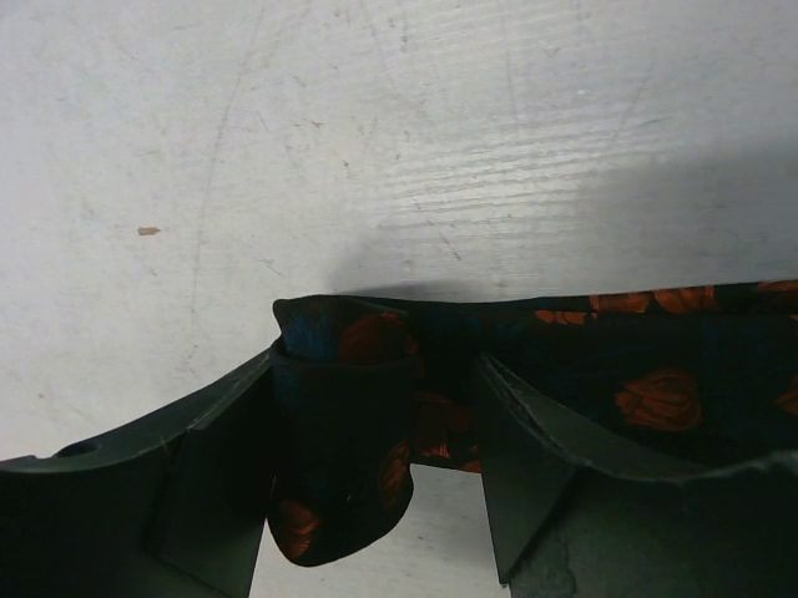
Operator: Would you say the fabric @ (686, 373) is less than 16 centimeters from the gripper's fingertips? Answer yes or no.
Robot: yes
